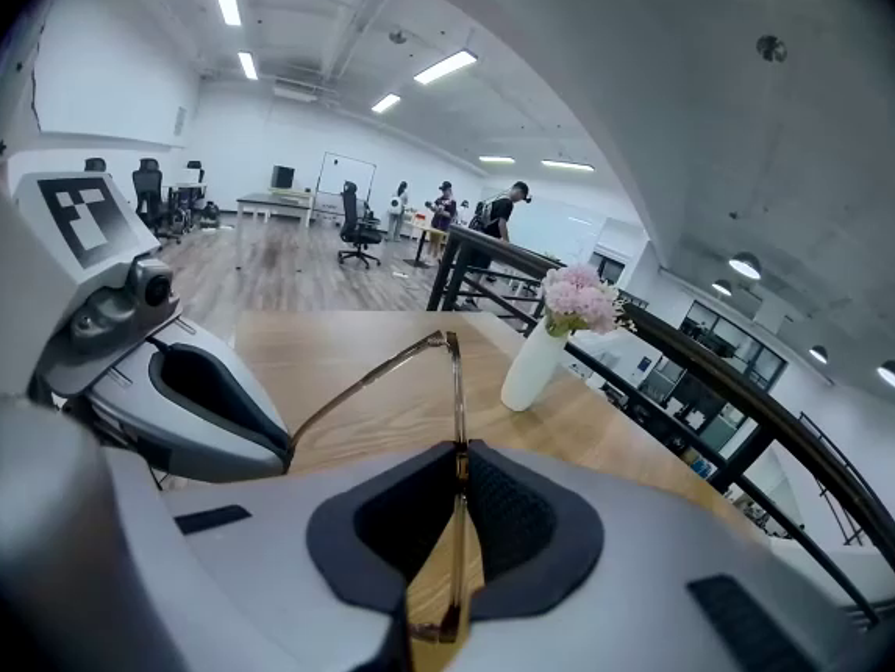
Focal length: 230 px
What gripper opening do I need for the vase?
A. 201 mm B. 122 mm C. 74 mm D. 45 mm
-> C
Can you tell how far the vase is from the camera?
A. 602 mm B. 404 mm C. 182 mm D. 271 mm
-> B
